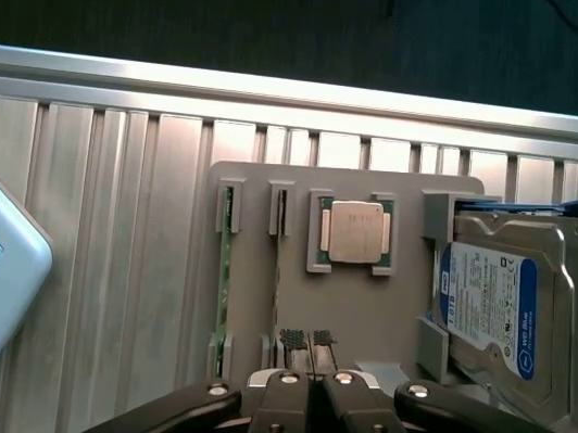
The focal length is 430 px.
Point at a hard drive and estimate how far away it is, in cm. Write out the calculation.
Location: (511, 289)
Opposite edges: (508, 404), (514, 213)
Apparent span = √((514 − 508)² + (404 − 213)²) = 191 px
Physical span ≈ 9.8 cm
Distance = focal length × physical span ÷ apparent span = 430 × 9.8 ÷ 191 = 22.1 cm
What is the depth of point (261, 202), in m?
0.313
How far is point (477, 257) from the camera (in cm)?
25.5
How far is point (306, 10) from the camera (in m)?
1.223
